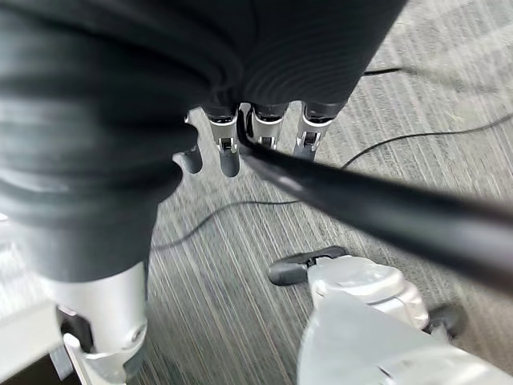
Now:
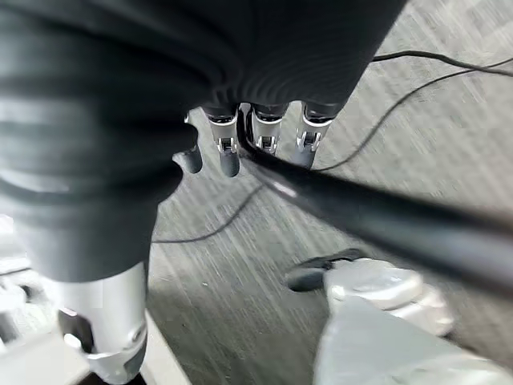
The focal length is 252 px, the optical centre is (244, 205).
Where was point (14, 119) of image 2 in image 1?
on the gripper
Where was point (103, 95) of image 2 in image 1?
on the gripper
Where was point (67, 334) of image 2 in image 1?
on the gripper
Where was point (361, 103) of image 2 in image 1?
[323, 151]
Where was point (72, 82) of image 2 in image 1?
on the gripper
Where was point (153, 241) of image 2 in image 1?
hidden
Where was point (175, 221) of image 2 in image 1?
hidden
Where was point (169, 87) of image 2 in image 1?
on the gripper
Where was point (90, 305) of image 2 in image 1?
on the gripper
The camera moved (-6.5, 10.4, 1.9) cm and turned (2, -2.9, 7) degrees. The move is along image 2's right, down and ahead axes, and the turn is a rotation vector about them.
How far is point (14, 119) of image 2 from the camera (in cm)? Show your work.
Same point in image 1: it moves with the camera, so can't triangulate
Estimated depth ≈ 4.8 cm
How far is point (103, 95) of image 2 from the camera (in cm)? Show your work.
Same point in image 1: it moves with the camera, so can't triangulate
Estimated depth ≈ 4.8 cm
